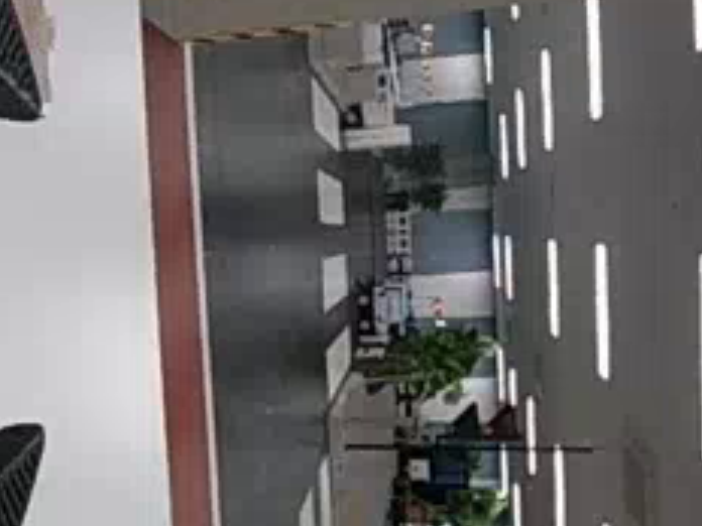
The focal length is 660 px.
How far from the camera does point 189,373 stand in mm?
2935

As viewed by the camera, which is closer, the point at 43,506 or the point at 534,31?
the point at 43,506

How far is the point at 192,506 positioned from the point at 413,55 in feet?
25.122

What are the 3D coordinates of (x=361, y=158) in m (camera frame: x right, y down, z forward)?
(0.124, -1.487, 9.438)

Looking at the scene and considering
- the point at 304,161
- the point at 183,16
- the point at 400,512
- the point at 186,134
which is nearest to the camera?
the point at 183,16

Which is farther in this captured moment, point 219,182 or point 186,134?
point 219,182

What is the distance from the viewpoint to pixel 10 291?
0.431m

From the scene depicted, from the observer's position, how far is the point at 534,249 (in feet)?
29.874

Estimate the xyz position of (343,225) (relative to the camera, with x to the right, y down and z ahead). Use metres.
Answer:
(-0.119, -0.474, 8.306)

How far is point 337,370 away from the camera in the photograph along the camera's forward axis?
7.455 meters

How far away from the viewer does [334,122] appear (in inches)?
316.32

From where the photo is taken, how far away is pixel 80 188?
52.6 cm

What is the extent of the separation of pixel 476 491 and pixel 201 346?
8263 millimetres

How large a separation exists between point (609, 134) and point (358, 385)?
438.9 centimetres

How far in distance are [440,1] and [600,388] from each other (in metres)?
5.138

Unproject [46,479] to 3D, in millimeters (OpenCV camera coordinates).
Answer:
(-223, 158, 460)

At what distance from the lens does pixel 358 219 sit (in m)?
9.455

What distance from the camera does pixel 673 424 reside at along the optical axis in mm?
4689

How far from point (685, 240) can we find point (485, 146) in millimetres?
5256

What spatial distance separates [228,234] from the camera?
365.4 centimetres

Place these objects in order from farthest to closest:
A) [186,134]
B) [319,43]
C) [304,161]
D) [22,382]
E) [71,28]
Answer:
1. [319,43]
2. [304,161]
3. [186,134]
4. [71,28]
5. [22,382]

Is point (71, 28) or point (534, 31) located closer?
point (71, 28)

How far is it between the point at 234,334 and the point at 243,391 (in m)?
0.373
